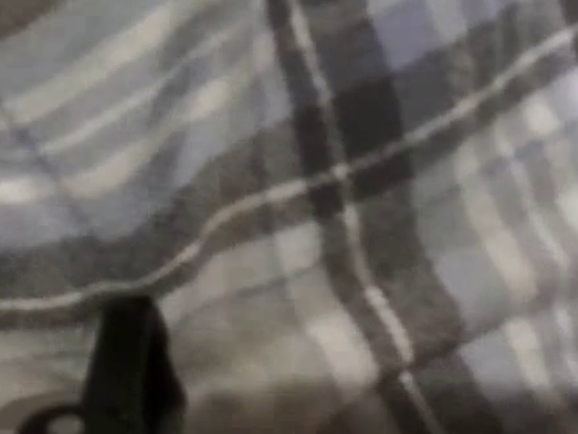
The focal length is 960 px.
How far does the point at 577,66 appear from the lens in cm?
15.4

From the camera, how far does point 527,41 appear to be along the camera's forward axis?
0.150m

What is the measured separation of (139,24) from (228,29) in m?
0.013

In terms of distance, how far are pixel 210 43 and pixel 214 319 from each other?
43mm

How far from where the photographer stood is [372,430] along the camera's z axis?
0.492ft

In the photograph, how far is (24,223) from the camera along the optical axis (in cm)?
14.5

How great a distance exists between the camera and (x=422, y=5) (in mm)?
143

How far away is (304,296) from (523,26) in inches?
2.09

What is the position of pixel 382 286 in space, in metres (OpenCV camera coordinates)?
(0.014, 0.011, 0.151)

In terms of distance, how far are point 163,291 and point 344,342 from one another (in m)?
0.030

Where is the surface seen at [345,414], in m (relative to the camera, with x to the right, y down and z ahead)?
(0.009, 0.031, 0.150)

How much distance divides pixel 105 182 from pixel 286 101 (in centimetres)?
3.0

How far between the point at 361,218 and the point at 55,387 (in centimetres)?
5.6

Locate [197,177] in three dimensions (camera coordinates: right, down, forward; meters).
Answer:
(-0.014, -0.006, 0.147)

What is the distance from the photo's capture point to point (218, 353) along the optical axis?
0.494 feet

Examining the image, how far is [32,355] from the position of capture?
0.151 m

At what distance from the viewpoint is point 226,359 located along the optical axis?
15.1cm

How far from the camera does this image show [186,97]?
0.143 m
